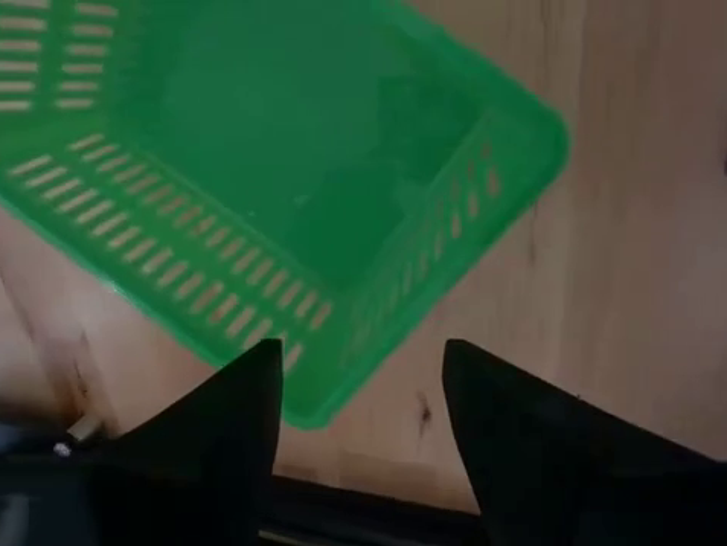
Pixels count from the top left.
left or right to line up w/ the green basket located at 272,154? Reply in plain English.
To line up with the green basket located at 272,154, the gripper must shift left.
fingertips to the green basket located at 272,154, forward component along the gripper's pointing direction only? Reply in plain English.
The gripper's remaining advance to be level with the green basket located at 272,154 is 3.7 inches.
